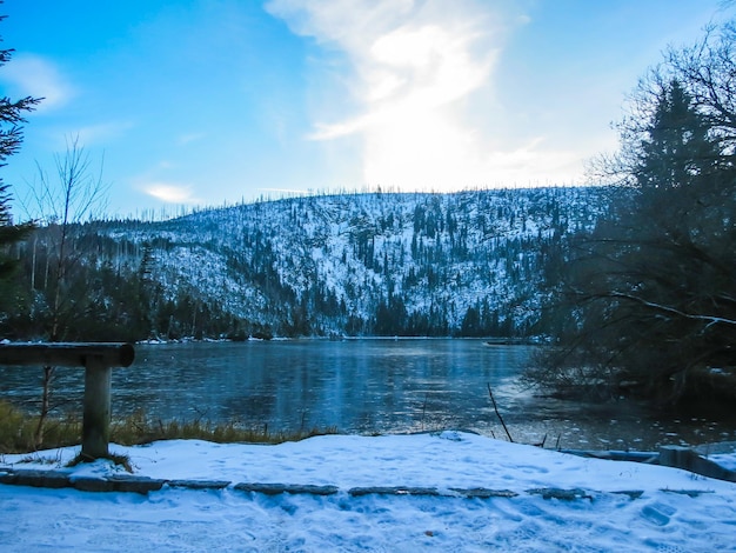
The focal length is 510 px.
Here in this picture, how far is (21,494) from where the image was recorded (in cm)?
442

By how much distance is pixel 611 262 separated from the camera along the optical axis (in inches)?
691

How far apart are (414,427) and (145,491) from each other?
1374cm

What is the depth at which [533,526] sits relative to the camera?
399cm

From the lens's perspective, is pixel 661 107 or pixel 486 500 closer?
pixel 486 500

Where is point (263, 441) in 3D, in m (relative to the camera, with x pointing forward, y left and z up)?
(9.47, 1.94, -3.08)

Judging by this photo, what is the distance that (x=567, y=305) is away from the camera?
16.7 meters

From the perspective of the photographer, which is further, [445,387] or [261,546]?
[445,387]

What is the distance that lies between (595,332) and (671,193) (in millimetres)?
4890

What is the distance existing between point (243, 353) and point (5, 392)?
39493 millimetres

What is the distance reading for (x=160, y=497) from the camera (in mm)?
4430

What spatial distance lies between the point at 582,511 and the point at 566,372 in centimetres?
1975

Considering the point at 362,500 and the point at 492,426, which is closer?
the point at 362,500

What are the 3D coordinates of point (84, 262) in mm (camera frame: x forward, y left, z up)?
(12898, 7223, 344)

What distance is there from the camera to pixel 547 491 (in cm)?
467

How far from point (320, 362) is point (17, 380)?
25.1m

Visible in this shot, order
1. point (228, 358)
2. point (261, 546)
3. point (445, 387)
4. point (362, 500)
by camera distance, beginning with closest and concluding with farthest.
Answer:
1. point (261, 546)
2. point (362, 500)
3. point (445, 387)
4. point (228, 358)

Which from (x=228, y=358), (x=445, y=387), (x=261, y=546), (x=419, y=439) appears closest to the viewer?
(x=261, y=546)

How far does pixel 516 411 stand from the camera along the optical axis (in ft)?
72.2

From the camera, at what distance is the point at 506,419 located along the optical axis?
19.8 metres

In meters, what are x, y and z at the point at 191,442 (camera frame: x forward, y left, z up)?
(7.50, 2.62, -2.46)

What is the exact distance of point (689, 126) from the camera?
1459 cm

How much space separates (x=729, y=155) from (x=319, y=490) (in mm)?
14988
